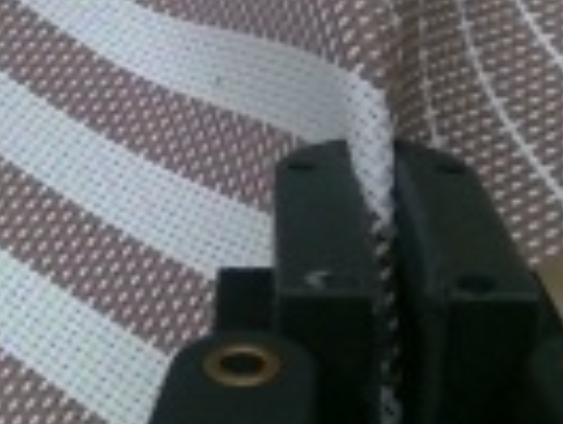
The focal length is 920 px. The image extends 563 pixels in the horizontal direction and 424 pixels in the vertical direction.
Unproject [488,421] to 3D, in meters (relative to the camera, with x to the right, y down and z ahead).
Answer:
(0.016, 0.017, 0.074)

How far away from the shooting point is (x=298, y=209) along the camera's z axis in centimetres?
8.7

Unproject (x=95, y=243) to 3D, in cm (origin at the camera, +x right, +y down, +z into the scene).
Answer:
(-2.7, 0.4, 13.4)

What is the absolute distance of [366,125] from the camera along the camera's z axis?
0.101 m

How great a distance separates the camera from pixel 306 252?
0.080 metres

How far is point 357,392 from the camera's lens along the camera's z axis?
0.076m

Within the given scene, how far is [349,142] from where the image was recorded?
103mm

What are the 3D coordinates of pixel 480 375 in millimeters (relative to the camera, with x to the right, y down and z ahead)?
(16, 13, 73)

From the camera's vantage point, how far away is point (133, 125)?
0.480 feet

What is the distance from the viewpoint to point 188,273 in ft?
0.422

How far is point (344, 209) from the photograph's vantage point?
0.285 feet

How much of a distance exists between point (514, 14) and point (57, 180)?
0.236 feet

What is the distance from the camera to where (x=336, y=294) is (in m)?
0.074
